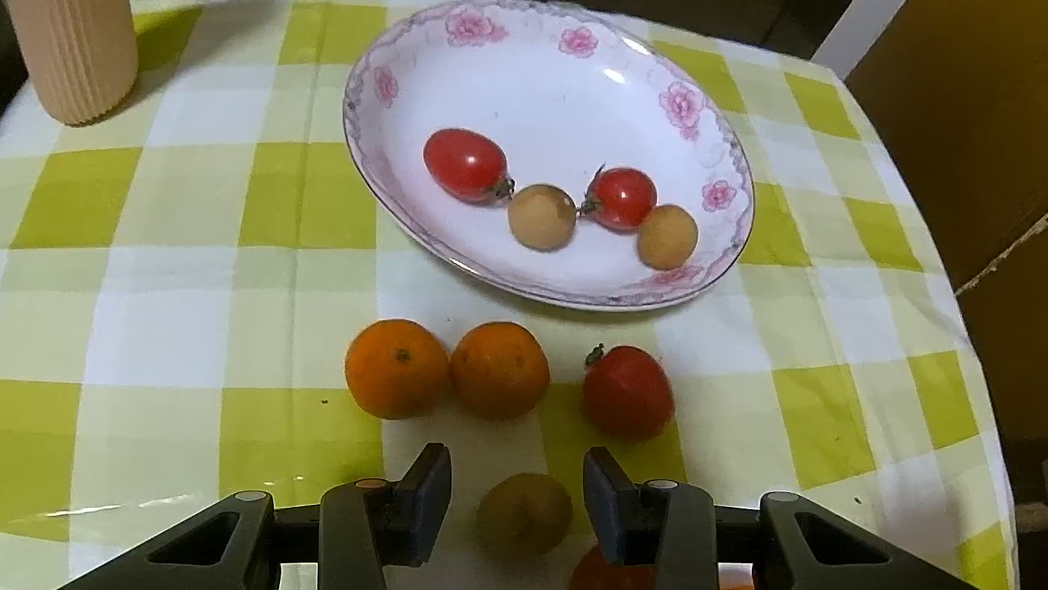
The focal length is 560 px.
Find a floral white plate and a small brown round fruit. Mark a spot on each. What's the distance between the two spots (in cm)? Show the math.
Floral white plate: pixel (570, 93), depth ~ 26.2 cm
Small brown round fruit: pixel (669, 230), depth ~ 20.5 cm
Offset across the image ~ 8.8 cm
Depth offset = 26.2 - 20.5 = 5.7 cm
Total distance = sqrt(offset across the image**2 + depth offset**2) = sqrt(8.8**2 + 5.7**2) = 10.5 cm
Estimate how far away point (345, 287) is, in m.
0.20
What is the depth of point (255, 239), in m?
0.19
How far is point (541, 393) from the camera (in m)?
0.18
